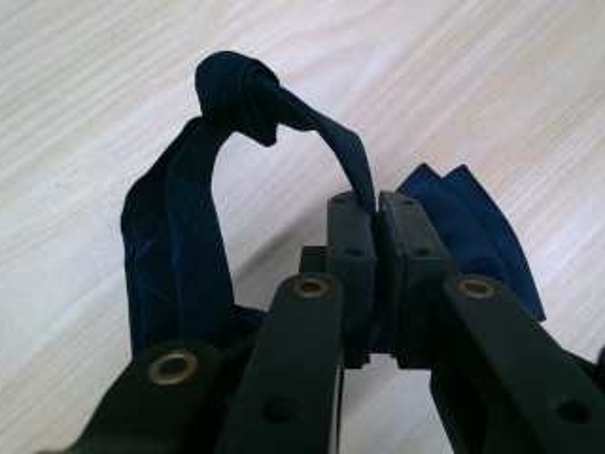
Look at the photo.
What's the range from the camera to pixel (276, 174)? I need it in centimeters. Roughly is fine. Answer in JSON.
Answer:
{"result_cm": 18}
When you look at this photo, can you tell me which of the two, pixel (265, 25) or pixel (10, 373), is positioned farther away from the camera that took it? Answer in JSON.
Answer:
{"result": "pixel (265, 25)"}
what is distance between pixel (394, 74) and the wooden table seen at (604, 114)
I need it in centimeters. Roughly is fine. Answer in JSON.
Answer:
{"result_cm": 10}
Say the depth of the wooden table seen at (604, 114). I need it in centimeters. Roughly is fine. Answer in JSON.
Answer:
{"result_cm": 18}
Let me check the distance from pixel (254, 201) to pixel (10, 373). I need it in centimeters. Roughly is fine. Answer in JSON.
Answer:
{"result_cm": 11}
